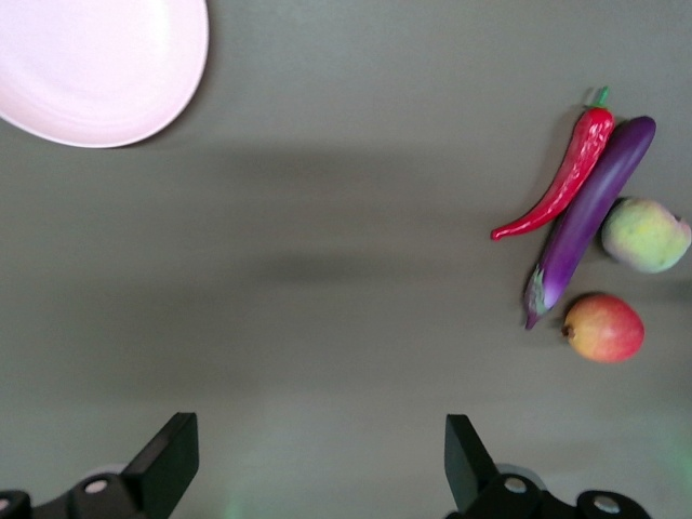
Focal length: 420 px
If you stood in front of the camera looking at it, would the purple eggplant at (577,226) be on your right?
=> No.
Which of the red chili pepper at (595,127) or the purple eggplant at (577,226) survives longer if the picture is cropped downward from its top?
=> The purple eggplant.
